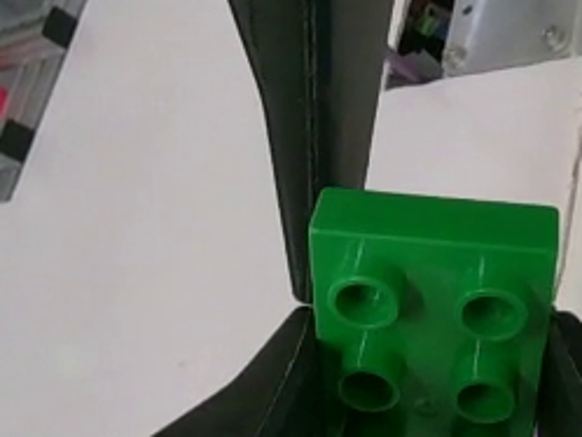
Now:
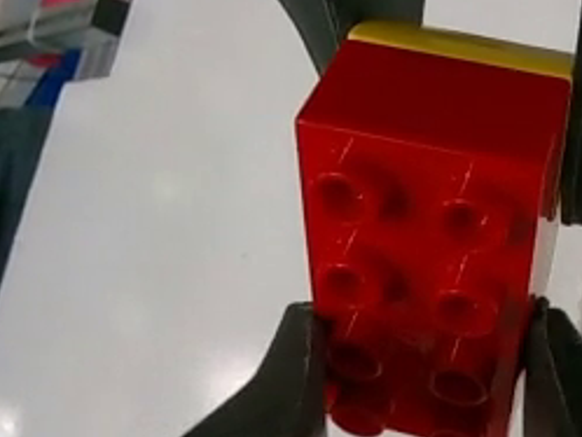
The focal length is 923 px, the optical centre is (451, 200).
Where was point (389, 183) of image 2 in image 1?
moved
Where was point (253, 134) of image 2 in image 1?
[185, 250]
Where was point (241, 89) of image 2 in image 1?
[170, 209]
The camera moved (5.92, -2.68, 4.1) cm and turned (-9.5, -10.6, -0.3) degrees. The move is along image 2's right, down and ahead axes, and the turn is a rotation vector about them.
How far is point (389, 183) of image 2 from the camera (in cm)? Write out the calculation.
Same point in image 1: it moved, so can't triangulate
Depth ≈ 11.5 cm
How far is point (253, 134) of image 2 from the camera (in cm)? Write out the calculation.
Same point in image 1: (185, 250)
Lens distortion: small
With the camera's turn undone = (185, 250) rotated by (9.5, 10.6, 0.3) degrees = (362, 96)
Disparity in x = 362 − 253 = 109 px
Pixels from centre = 362 − 451 = -89 px
Depth = (focal length × move right − pixels from centre × move ahead) ÷ disparity = (923 × 5.92 − (-89) × 4.1) ÷ 109 = (5464.16 − (-364.9)) ÷ 109 = 5829.06 ÷ 109 = 53.5 cm
